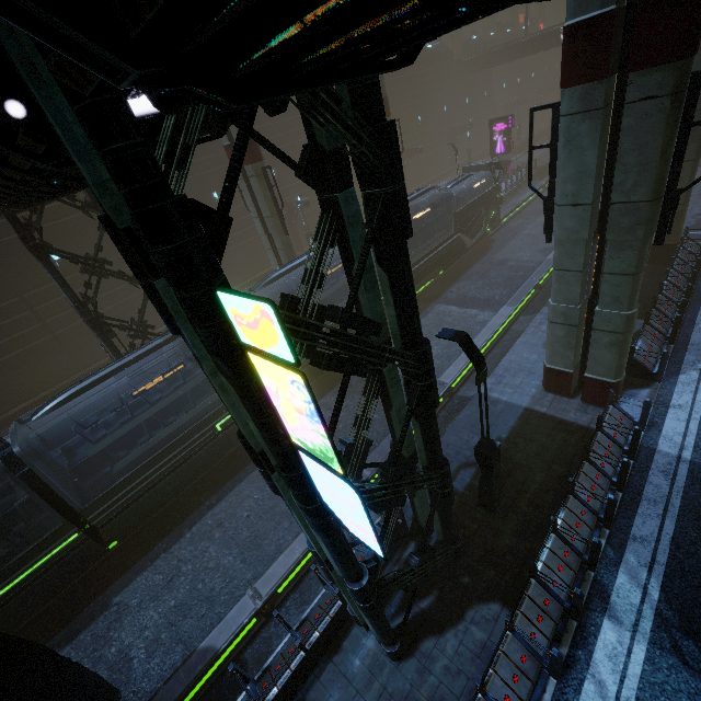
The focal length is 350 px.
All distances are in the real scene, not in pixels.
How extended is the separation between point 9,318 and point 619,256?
30.9m

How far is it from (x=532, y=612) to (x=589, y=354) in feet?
24.1

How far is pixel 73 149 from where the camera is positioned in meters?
2.71

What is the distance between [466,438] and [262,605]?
7.87 metres

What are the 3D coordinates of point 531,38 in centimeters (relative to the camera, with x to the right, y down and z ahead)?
(2130, -3662, 4119)

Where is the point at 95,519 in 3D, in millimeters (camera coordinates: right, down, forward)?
(-8225, 5466, 11320)

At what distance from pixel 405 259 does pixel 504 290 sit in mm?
18868

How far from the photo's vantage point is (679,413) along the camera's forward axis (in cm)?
1071

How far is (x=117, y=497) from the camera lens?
11594 millimetres

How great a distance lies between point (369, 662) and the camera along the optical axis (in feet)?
25.5

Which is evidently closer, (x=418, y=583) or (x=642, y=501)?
(x=418, y=583)

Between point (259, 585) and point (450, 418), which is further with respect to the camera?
point (450, 418)

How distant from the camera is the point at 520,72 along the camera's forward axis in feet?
195

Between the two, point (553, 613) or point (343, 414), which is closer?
point (553, 613)

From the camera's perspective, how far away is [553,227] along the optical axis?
967cm

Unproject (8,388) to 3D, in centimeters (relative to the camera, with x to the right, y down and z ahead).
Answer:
(-2197, 243, 2250)

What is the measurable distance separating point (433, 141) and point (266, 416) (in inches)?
2106

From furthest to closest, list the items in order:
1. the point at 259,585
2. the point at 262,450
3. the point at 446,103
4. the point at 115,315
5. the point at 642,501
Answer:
the point at 446,103 → the point at 115,315 → the point at 259,585 → the point at 642,501 → the point at 262,450

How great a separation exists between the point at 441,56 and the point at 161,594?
5978 centimetres

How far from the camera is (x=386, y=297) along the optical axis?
5.15 metres

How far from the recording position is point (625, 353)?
33.6ft

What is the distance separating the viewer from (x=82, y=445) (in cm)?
1201

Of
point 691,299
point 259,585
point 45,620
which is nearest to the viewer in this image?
point 259,585
